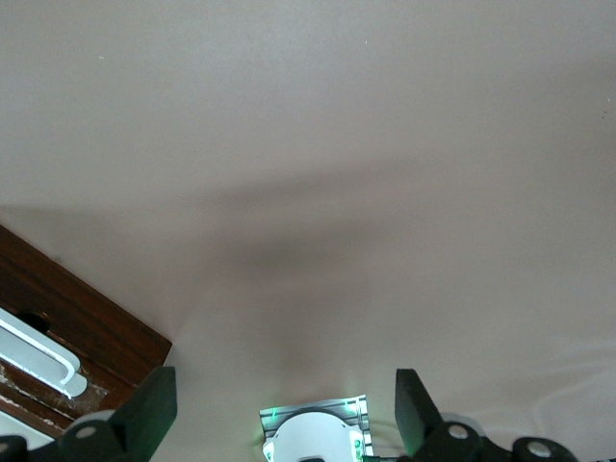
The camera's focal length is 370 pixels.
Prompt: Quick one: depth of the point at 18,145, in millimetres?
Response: 494

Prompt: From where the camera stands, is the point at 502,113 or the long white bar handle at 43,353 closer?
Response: long white bar handle at 43,353

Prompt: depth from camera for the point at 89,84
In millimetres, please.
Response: 468

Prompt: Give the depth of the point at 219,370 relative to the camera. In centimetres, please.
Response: 66

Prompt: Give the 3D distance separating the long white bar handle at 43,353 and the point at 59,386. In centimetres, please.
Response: 4

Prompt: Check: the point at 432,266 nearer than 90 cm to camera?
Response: Yes

